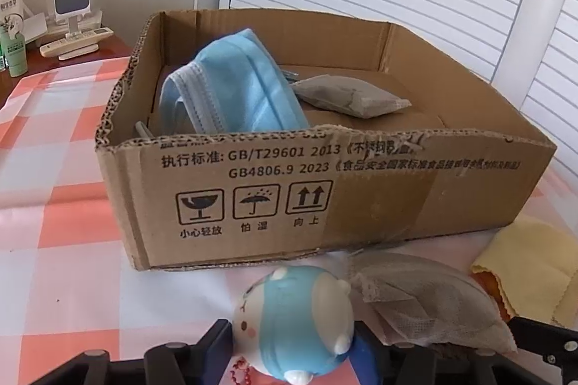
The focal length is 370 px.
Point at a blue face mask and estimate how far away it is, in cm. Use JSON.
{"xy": [239, 89], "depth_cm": 16.8}
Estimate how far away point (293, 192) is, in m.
0.16
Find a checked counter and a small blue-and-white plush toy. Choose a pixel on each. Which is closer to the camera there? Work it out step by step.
Checked counter: pixel (27, 204), depth ≈ 20.1 cm
Small blue-and-white plush toy: pixel (292, 328), depth ≈ 12.2 cm
Comparison: 12.2 < 20.1
Closer: small blue-and-white plush toy
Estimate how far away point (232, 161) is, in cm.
14.1
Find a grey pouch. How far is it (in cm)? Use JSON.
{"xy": [351, 95], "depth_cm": 26.8}
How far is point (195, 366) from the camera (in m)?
0.10
